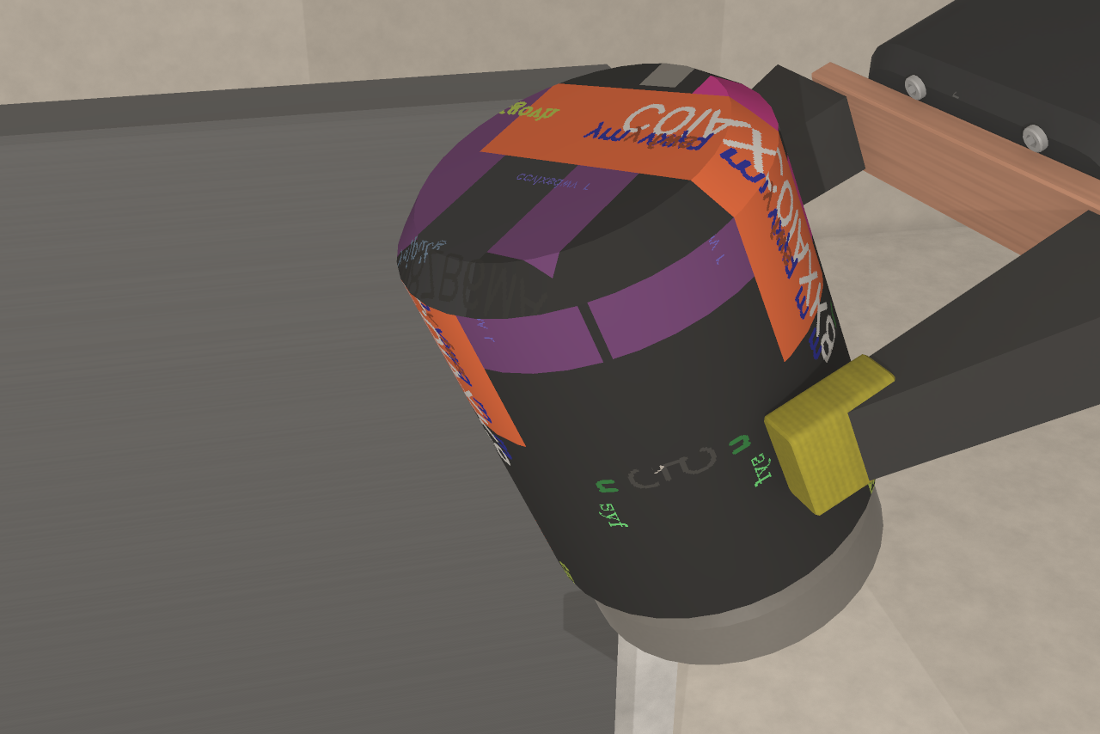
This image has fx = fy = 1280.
Question: depth of the jar at (646, 351)
Use a full sentence.
Answer: In this image, the depth of the jar at (646, 351) is roughly 0.194 m.

Question: camera to pixel (742, 448) distance pls
Use a full sentence.
Answer: In camera coordinates, pixel (742, 448) has a depth of 0.209 m.

Question: Is the separation between pixel (652, 81) and the camera under 0.5 m? Yes or no?
Answer: Yes.

Question: Could you figure out which of pixel (920, 12) and pixel (798, 626) is farther away? Use a full sentence.
Answer: From the camera's viewpoint, the farther of pixel (920, 12) and pixel (798, 626) is pixel (920, 12).

Question: I want to know how far pixel (658, 168) is from the camera. Use a full sentence.
Answer: The range from the camera to pixel (658, 168) is 0.197 m.

